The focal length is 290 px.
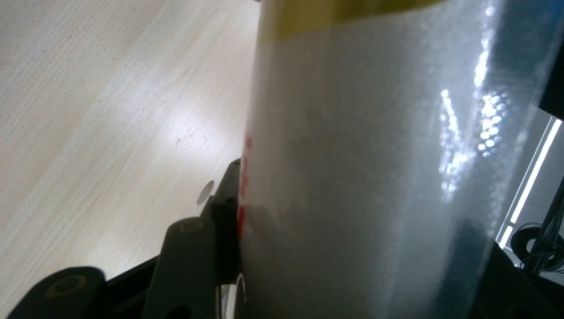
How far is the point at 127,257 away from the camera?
346 millimetres

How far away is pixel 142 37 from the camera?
19.8 centimetres

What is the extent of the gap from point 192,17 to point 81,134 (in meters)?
0.126

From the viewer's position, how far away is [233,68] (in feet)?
1.188

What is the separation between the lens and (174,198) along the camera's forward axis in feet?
1.292

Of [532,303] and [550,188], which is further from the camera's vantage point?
[550,188]

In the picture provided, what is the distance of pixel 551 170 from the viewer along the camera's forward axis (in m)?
1.368

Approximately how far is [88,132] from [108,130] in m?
0.018

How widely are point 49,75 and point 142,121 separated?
0.094 metres

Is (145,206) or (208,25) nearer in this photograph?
(208,25)

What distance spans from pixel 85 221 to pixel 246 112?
313 millimetres

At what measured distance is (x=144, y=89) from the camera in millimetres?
227

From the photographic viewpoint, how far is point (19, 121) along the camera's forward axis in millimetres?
149

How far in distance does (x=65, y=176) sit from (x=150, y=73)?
0.095m

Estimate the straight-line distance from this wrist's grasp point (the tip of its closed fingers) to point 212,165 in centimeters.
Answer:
38.1

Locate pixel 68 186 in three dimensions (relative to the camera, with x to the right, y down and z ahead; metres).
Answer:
(-0.150, 0.019, 0.203)

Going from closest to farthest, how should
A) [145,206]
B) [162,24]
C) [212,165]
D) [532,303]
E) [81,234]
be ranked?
[532,303], [162,24], [81,234], [145,206], [212,165]

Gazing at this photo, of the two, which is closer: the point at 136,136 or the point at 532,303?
the point at 532,303

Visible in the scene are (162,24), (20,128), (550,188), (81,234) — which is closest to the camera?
(20,128)

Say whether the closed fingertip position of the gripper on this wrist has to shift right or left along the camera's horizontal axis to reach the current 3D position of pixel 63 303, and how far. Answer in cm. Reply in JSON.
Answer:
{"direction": "left", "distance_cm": 4.8}

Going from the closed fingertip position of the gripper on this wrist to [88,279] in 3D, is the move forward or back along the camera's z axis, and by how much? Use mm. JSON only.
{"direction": "back", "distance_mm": 54}

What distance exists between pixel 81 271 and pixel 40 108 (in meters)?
0.140

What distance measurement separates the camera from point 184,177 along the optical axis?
1.279ft

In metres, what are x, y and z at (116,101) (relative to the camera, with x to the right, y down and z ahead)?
(-0.118, -0.041, 0.205)

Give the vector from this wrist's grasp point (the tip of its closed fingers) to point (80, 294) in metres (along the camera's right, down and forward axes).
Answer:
(-0.047, 0.019, -0.058)

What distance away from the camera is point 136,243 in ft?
1.152

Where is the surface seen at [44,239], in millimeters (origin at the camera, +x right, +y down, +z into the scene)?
(-170, 58, 207)
